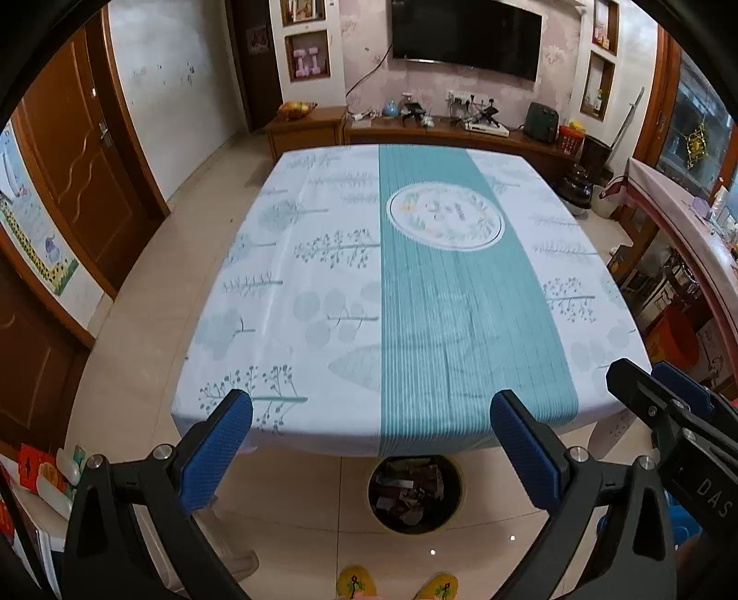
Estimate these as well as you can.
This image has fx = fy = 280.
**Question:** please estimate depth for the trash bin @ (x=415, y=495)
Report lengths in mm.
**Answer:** 630 mm

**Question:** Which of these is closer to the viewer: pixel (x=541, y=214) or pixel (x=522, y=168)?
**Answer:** pixel (x=541, y=214)

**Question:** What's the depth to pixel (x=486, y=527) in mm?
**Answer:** 649 mm

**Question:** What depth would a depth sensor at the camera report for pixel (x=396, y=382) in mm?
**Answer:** 285 mm

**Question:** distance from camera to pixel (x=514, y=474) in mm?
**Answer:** 738 mm

